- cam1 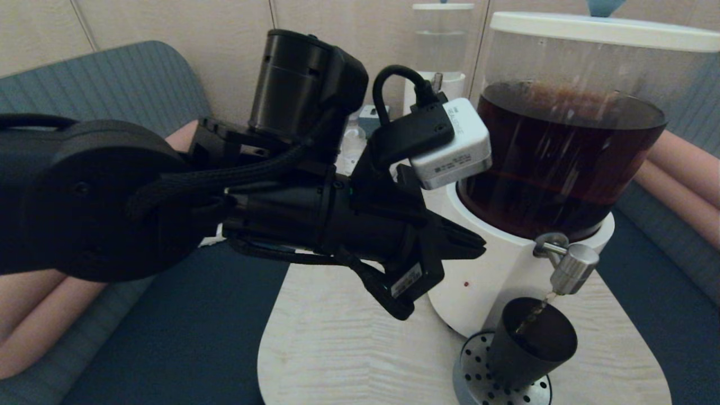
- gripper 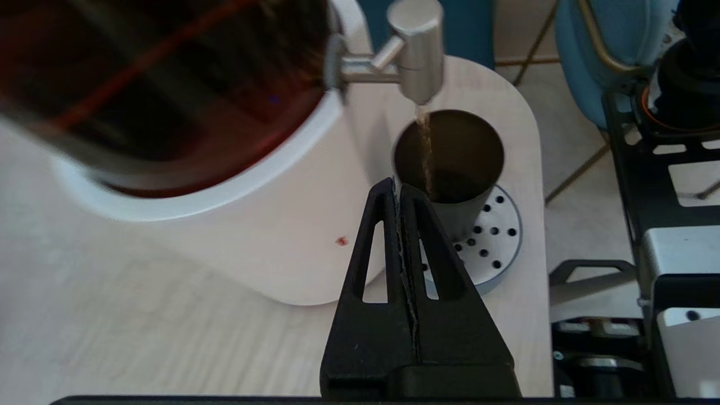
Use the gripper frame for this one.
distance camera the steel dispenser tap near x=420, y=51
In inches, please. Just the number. 7.1
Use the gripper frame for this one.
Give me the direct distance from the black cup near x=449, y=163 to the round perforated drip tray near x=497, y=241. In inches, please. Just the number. 3.8
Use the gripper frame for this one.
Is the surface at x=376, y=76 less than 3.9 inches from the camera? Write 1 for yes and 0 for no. 0
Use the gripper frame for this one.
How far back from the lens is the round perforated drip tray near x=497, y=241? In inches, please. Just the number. 13.5
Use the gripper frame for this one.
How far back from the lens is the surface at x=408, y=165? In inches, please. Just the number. 11.0
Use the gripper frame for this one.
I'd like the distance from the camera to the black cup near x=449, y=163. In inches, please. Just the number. 12.0
